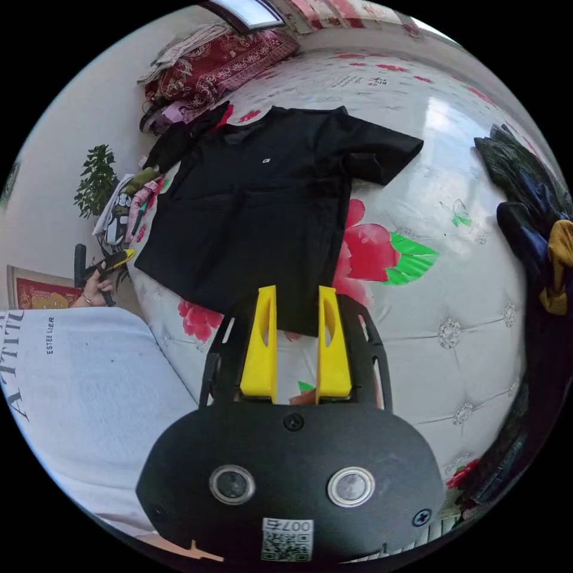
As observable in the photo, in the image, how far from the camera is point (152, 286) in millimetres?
382

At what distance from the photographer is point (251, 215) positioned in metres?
0.272

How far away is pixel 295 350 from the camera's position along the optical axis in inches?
8.54

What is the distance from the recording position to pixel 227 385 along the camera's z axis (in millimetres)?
61

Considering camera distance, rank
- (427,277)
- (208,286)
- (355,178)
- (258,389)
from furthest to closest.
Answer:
(208,286) > (355,178) > (427,277) > (258,389)

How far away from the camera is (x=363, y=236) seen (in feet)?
0.666

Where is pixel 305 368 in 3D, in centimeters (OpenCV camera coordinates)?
(2.3, 9.7, 20.8)

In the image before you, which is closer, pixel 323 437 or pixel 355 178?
pixel 323 437

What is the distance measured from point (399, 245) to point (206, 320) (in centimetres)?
32.8

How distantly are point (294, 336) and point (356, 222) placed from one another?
0.176 metres

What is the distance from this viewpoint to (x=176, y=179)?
0.426 meters

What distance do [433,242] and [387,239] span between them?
6.6cm

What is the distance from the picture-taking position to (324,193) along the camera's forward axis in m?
0.227

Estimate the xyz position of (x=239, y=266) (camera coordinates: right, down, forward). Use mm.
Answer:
(-78, -45, 264)

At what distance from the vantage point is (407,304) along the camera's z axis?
17.3 centimetres

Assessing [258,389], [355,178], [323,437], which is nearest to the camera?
[323,437]

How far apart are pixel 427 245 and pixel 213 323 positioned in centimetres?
35.0

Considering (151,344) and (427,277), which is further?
(151,344)

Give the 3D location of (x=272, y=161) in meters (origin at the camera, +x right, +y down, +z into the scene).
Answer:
(-0.031, -0.266, 0.276)

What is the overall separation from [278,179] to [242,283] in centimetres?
19.5

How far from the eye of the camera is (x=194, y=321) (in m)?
0.298

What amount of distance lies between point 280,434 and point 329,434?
15mm

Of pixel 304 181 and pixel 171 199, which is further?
pixel 171 199
